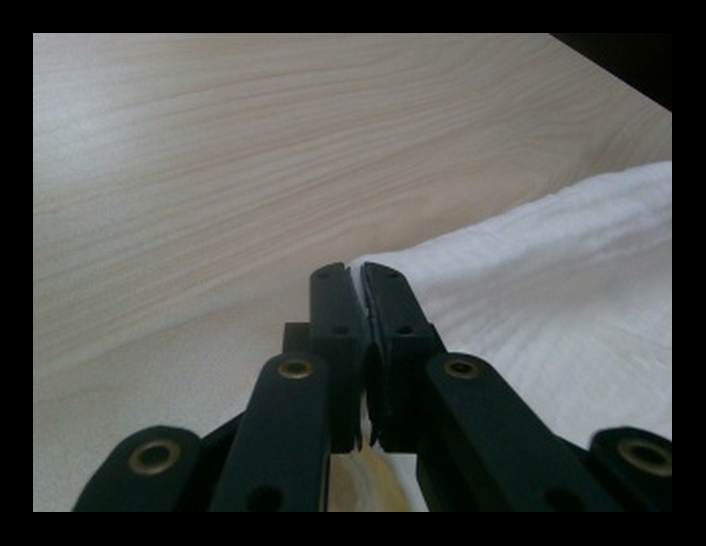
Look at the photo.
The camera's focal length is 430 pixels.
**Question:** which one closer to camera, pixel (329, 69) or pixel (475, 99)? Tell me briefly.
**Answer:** Pixel (329, 69) is closer.

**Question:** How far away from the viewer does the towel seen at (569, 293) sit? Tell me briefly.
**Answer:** Close to 20.6 centimeters.

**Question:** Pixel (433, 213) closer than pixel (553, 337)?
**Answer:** nope

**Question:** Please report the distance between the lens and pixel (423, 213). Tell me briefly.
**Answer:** That's 21.1 centimeters.

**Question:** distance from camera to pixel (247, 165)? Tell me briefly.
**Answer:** It's about 18.7 centimeters away.

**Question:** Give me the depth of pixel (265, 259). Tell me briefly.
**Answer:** That's 15.9 centimeters.

